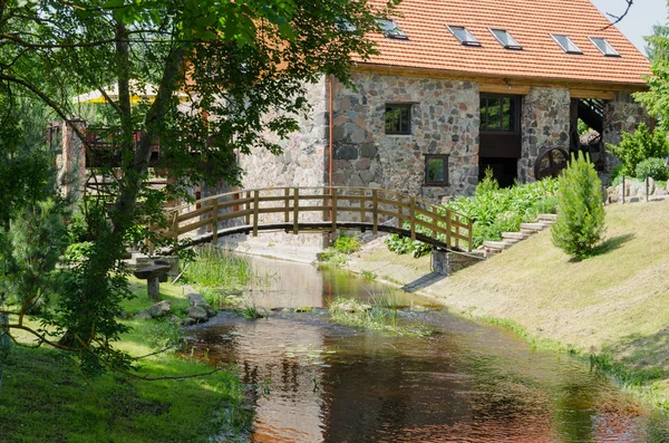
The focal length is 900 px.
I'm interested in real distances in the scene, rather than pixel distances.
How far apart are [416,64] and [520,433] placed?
58.1ft

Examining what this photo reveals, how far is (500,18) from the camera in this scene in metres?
29.9

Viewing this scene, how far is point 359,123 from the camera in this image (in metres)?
26.0

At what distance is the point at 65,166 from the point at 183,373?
1250 cm

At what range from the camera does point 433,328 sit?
639 inches

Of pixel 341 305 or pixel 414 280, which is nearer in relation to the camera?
pixel 341 305

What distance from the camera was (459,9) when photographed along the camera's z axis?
29422mm

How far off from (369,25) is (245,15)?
679 cm

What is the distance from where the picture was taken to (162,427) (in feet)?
29.8

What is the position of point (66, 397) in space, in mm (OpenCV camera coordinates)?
(-2764, 1816, 9266)

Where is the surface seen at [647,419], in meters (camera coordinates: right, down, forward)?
(3.63, 2.29, 10.44)

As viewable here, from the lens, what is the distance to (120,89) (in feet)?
35.3

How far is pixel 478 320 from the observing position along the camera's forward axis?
17188 mm

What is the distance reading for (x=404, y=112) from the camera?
2697cm

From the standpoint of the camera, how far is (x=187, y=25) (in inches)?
254

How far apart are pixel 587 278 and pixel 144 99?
385 inches

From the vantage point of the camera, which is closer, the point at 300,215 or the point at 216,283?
the point at 216,283

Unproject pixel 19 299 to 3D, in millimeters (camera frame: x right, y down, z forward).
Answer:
(-4112, 1019, 11734)

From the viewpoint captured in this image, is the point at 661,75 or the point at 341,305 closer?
the point at 341,305

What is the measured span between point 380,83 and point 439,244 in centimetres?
675

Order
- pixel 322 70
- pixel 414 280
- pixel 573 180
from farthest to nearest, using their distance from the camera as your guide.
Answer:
pixel 414 280
pixel 573 180
pixel 322 70

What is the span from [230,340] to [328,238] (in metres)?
12.1

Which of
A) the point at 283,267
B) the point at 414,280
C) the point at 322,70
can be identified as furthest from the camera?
the point at 283,267
